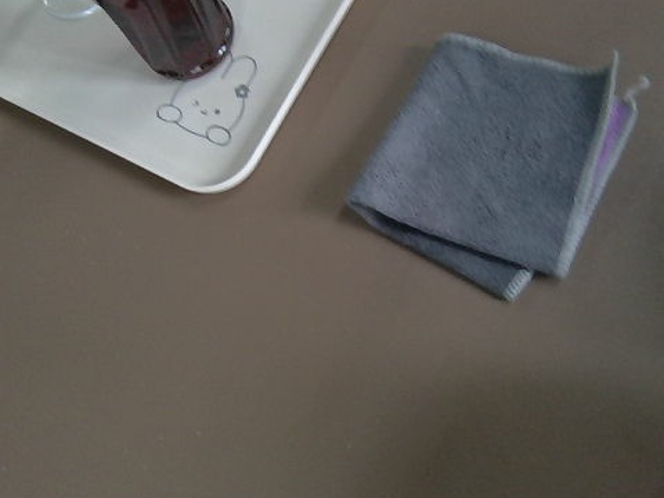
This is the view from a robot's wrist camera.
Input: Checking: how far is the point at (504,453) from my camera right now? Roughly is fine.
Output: 329 mm.
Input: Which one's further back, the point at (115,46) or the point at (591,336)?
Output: The point at (115,46).
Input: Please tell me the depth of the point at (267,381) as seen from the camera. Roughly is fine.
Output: 369 mm.
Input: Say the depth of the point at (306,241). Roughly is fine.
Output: 386 mm.
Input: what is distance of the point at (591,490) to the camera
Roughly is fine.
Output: 314 mm.
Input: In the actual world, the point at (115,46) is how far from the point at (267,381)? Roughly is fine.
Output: 266 mm.
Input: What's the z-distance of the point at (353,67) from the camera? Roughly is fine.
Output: 410 mm.
